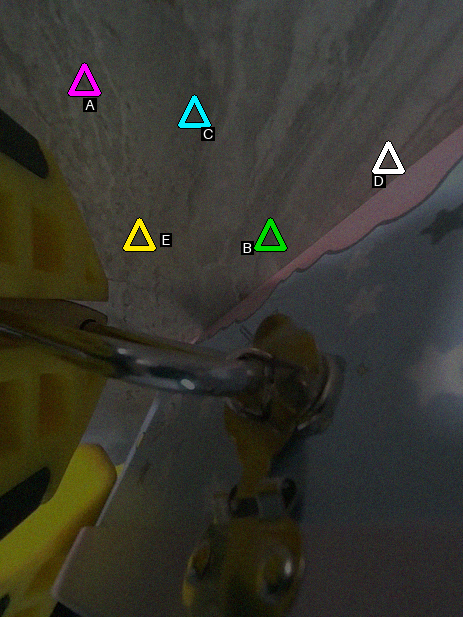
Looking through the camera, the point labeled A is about 7.2 cm away.
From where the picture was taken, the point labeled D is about 6.7 cm away.
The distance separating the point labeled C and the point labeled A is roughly 2.2 cm.
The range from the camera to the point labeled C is 7.1 cm.
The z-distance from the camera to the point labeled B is 8.6 cm.
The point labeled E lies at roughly 9.8 cm from the camera.
